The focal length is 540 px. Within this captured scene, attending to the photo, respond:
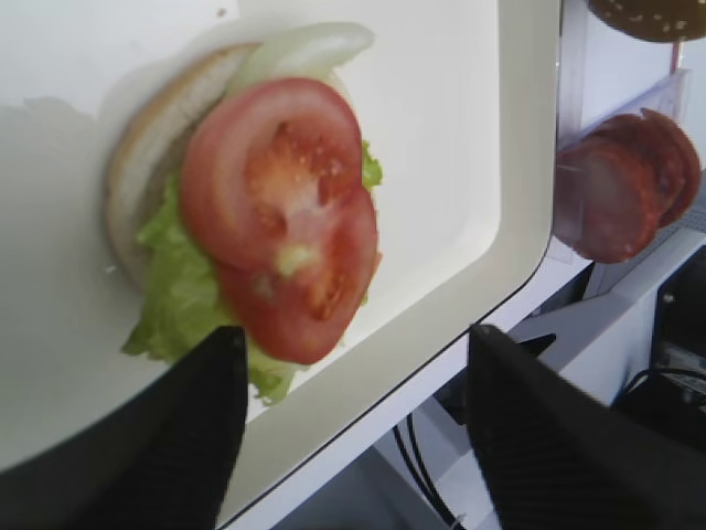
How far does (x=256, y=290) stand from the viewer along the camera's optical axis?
149mm

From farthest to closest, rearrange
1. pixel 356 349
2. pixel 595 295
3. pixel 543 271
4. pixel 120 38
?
pixel 595 295 → pixel 543 271 → pixel 356 349 → pixel 120 38

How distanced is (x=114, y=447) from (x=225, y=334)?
4.1 centimetres

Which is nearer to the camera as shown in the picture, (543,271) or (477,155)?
(477,155)

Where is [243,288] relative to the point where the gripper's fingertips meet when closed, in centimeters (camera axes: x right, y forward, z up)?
(-3.1, 2.5, 1.5)

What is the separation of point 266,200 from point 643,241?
193 millimetres

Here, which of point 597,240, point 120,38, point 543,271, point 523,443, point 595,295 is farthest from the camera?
point 595,295

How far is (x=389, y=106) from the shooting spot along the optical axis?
207 mm

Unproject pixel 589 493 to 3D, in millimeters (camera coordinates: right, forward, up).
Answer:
(27, 62, -29)

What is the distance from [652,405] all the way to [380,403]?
35.8 centimetres

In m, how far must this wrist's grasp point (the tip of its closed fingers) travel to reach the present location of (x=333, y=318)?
0.061

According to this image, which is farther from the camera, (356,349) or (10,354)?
(356,349)

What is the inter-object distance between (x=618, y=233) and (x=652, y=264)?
195mm

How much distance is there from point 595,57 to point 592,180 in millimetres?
80

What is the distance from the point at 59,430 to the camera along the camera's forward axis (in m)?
0.163

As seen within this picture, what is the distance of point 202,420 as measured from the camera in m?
0.088

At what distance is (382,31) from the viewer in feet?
0.633

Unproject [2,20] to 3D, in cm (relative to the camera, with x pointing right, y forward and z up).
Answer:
(-7.9, 12.2, 4.9)

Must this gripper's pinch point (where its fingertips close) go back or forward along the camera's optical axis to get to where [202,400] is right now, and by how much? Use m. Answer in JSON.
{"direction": "back", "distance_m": 0.033}

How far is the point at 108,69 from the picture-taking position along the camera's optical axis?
139mm

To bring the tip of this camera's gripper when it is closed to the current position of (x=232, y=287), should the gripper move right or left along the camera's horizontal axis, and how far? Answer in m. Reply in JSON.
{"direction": "left", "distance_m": 0.034}

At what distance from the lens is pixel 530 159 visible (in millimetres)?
257

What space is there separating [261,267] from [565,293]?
0.326 m

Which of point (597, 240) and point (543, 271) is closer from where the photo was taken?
point (597, 240)

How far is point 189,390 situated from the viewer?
8.8 cm

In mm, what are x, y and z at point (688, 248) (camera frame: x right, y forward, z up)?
(266, 434, -8)

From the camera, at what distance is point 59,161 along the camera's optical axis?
13.9 centimetres
